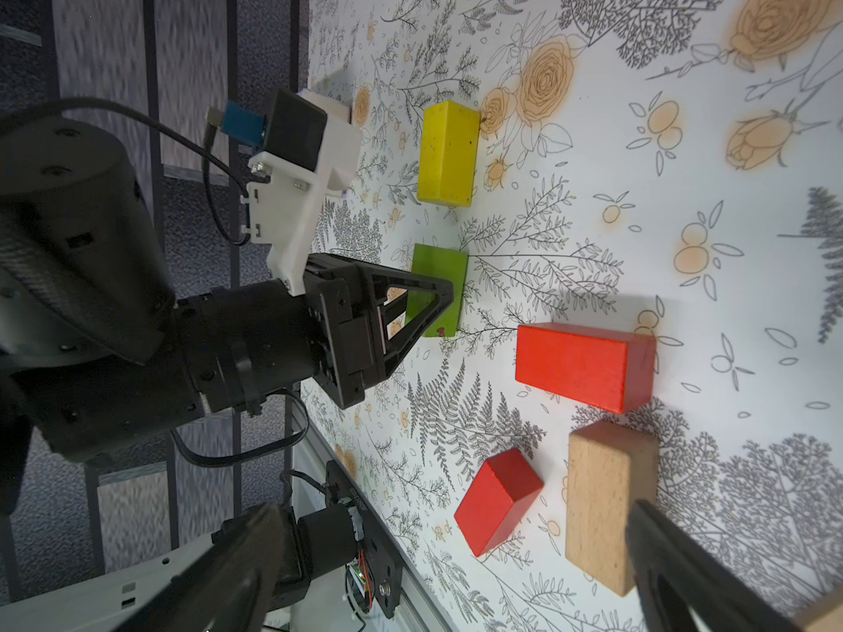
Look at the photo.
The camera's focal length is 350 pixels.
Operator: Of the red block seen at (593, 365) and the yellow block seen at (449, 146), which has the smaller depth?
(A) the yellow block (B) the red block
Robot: B
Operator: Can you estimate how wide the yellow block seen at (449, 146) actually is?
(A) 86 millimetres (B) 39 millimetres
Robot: B
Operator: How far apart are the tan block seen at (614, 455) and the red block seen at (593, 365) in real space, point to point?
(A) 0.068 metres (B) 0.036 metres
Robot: B
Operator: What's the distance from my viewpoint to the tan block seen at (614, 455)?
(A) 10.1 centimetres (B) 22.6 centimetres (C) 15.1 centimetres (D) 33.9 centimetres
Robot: C
